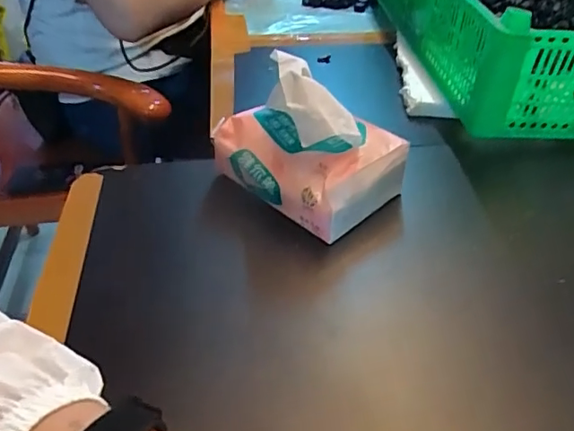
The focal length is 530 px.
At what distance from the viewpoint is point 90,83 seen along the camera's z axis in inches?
30.20

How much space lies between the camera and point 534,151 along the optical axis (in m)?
0.503

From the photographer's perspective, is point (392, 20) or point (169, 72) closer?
point (392, 20)

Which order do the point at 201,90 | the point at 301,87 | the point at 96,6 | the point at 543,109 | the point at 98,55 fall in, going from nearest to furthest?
1. the point at 301,87
2. the point at 543,109
3. the point at 96,6
4. the point at 98,55
5. the point at 201,90

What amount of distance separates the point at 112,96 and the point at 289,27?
0.903 feet

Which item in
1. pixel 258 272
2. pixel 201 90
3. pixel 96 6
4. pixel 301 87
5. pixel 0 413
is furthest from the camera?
pixel 201 90

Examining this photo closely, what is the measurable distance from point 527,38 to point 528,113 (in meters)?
0.081

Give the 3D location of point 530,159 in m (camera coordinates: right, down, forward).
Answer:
(0.237, -0.054, 0.508)

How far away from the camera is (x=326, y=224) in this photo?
0.388 metres

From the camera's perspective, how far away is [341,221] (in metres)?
0.393

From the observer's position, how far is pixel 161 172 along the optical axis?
485 millimetres

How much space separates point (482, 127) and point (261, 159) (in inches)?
8.76

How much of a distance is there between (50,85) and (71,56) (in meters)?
0.156

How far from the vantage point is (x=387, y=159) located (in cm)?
41.0

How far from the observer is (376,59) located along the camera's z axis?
2.204ft

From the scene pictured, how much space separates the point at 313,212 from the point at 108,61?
2.082ft

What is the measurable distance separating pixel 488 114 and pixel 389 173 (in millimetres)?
138

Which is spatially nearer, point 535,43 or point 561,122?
point 535,43

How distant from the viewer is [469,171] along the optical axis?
0.532 meters

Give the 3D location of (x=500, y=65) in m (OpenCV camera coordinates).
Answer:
(0.186, -0.131, 0.454)

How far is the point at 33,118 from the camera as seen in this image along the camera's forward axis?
1.030 meters

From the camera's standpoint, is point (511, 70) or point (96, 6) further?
point (96, 6)

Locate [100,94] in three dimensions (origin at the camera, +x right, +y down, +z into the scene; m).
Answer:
(-0.274, -0.177, 0.778)
